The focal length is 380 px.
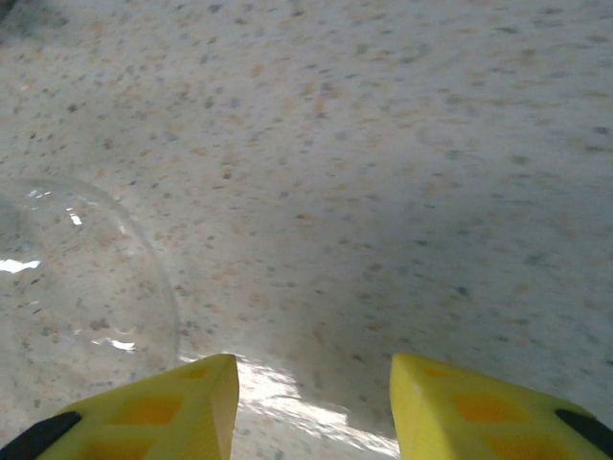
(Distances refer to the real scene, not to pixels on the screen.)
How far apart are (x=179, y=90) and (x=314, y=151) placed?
2.26 inches

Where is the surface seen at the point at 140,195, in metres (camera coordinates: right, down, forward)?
(-0.063, -0.015, 0.140)

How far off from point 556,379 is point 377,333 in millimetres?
49

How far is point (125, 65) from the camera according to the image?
0.14 m

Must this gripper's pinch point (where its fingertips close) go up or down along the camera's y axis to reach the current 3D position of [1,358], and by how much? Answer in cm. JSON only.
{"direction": "down", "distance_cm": 1.9}

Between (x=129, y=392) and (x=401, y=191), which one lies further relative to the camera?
(x=401, y=191)

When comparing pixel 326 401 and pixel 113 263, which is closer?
pixel 326 401

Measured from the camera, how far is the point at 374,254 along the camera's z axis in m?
0.12

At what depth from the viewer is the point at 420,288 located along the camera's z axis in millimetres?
112

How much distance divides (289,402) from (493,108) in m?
0.11

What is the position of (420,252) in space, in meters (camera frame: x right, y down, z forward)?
(0.034, 0.006, 0.112)

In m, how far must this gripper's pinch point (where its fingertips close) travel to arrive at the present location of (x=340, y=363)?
0.03

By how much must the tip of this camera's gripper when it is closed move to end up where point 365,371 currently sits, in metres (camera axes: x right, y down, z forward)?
(0.016, 0.008, 0.023)

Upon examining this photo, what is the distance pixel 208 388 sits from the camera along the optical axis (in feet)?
0.24

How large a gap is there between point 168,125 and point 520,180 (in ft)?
0.39

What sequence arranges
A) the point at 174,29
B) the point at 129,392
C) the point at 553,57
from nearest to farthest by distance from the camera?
1. the point at 129,392
2. the point at 553,57
3. the point at 174,29

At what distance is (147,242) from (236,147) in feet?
0.16

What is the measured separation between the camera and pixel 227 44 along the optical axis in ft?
0.43

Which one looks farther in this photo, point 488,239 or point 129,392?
point 488,239

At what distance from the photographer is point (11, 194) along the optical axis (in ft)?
0.52

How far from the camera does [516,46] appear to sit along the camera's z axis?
106 mm

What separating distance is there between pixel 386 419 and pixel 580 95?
108 millimetres

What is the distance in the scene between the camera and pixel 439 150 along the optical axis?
11.1 cm

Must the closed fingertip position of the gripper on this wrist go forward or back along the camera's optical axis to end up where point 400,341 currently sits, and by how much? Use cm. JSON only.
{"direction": "forward", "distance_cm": 2.0}

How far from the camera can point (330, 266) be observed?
4.71 inches

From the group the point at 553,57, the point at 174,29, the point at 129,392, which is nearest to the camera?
the point at 129,392

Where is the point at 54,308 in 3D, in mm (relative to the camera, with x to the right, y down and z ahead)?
(-103, 30, 151)
